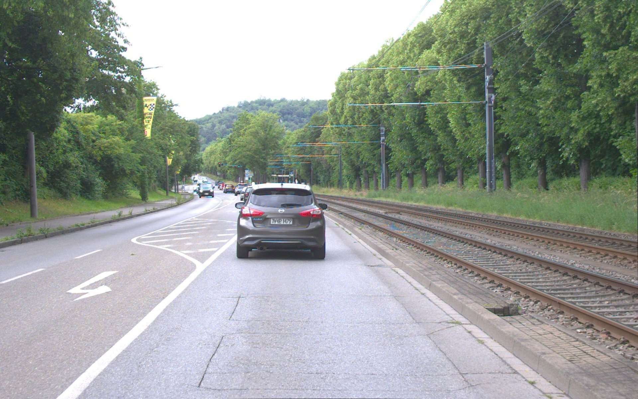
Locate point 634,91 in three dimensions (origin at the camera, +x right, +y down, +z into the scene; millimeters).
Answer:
(11100, -3593, 39768)

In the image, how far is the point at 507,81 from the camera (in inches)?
2372

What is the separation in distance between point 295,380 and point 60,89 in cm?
3350

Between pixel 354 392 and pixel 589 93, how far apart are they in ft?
145

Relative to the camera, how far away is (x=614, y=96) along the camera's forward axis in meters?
45.8

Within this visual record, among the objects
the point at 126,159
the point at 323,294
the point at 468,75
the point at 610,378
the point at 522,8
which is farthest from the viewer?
the point at 126,159

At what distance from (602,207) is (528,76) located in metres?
22.6

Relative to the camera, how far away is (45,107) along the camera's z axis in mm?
40822

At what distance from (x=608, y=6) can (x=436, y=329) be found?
31.6 m

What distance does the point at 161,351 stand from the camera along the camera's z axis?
10.3 m

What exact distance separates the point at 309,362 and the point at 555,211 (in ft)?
108

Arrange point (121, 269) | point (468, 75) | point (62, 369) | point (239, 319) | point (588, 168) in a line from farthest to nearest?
1. point (468, 75)
2. point (588, 168)
3. point (121, 269)
4. point (239, 319)
5. point (62, 369)

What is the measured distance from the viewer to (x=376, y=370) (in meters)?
9.29

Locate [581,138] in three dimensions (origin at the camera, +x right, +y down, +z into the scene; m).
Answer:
(11.72, -2.50, 50.50)

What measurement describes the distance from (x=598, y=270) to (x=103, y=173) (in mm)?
55141

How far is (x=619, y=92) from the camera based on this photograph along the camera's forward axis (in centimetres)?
4381

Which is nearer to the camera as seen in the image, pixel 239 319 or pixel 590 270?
pixel 239 319

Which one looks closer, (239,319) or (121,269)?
(239,319)

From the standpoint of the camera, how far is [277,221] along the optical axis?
21.6 meters

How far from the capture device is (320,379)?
886 cm

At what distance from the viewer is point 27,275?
19.5m

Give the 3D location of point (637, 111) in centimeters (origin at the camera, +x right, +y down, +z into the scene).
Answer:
(1274, -333, 4520)

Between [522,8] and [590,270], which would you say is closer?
[590,270]
